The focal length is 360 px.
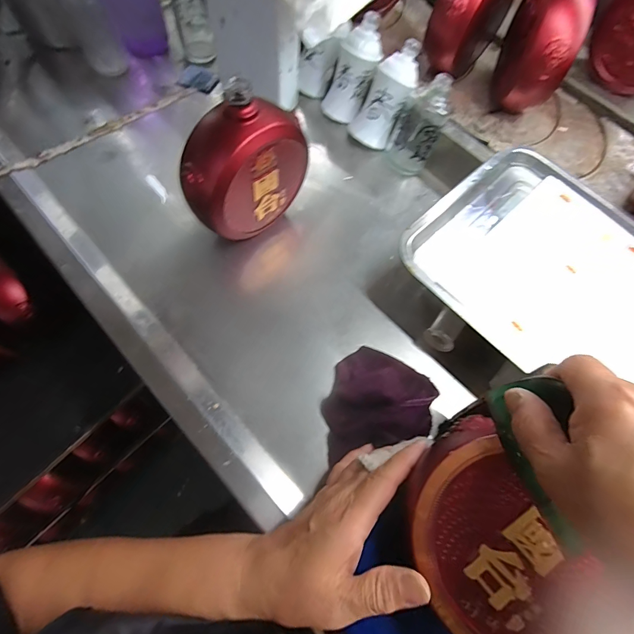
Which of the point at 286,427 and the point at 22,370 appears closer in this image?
the point at 286,427

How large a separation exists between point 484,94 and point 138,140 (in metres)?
0.511

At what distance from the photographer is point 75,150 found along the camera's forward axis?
462mm

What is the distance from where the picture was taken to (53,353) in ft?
1.854

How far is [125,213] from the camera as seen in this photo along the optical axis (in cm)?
58.8

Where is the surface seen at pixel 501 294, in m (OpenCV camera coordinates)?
(0.192, -0.023, 0.372)

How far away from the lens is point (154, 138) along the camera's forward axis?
0.540m

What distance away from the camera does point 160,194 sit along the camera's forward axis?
0.607 m

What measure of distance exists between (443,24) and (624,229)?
0.337m

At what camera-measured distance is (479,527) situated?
0.219 m

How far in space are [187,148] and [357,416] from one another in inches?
11.40

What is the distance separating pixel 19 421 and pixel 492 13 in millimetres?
894

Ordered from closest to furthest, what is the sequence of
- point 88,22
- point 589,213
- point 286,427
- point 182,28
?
point 286,427
point 589,213
point 88,22
point 182,28

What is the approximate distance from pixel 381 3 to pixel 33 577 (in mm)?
787

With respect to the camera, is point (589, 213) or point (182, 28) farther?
point (182, 28)

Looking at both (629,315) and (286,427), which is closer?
(286,427)

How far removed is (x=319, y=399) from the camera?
353 millimetres

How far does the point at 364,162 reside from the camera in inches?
19.74

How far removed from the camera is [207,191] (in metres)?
0.333

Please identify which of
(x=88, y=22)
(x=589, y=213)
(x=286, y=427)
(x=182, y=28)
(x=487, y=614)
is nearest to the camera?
(x=487, y=614)

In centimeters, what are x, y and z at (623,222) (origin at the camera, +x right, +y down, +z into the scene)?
(35.6, -11.0, 41.6)

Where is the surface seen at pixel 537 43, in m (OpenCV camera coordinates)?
(0.258, -0.319, 0.418)

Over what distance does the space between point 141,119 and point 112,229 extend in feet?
0.596
